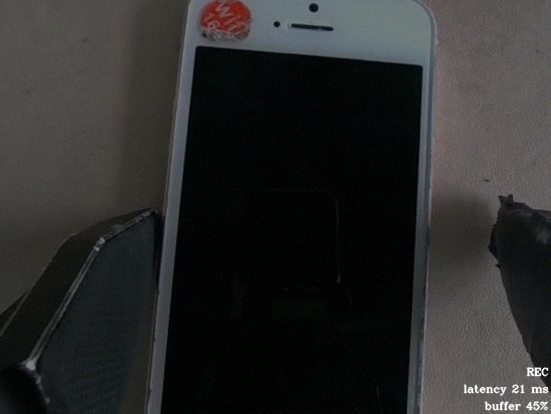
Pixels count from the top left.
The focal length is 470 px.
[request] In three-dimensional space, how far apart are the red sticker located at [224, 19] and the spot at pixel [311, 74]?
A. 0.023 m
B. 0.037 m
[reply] A.
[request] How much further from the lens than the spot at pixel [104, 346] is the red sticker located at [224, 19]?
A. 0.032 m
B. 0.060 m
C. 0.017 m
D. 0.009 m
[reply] A.
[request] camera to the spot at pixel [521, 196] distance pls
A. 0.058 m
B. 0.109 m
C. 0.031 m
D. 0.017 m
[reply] B.
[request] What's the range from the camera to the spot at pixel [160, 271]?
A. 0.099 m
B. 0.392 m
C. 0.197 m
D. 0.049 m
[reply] A.
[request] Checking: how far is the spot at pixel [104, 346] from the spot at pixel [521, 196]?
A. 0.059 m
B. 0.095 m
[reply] B.
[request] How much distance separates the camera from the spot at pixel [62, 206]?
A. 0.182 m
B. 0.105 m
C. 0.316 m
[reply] B.
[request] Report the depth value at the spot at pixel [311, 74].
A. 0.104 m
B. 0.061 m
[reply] A.
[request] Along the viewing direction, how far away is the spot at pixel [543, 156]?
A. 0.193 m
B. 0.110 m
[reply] B.
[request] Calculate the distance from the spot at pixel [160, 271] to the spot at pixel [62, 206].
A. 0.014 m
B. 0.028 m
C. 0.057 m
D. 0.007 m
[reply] B.
